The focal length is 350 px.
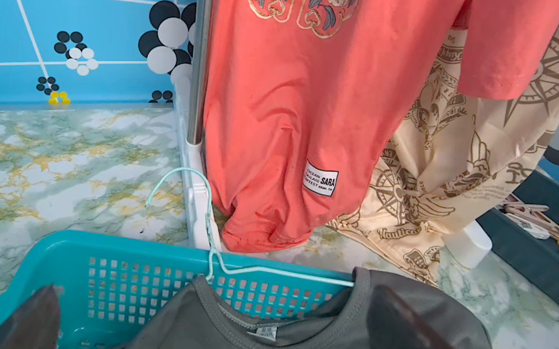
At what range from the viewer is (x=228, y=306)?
1.241 feet

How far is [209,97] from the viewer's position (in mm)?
492

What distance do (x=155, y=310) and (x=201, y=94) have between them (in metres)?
0.251

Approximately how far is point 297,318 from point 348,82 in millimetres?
277

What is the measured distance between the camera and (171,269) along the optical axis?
0.352m

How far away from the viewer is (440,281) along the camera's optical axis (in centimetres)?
56.8

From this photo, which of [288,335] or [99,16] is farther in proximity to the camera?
[99,16]

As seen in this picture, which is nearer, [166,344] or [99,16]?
[166,344]

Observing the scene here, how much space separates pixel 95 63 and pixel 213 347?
1.566 ft

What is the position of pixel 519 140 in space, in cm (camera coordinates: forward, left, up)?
(45.1, -25.5, 4.2)

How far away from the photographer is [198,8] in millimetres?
387

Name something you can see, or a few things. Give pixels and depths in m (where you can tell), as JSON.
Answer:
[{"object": "mint hanger", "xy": [241, 270]}, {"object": "teal basket", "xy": [121, 245], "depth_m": 0.333}]

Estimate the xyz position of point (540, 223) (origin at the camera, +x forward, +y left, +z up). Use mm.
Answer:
(680, -398, -61)

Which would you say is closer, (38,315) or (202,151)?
(38,315)

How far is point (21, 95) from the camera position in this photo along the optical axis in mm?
550

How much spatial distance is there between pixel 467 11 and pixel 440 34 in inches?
1.79

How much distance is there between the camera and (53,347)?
0.095 meters

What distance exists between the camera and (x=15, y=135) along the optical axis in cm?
48.9
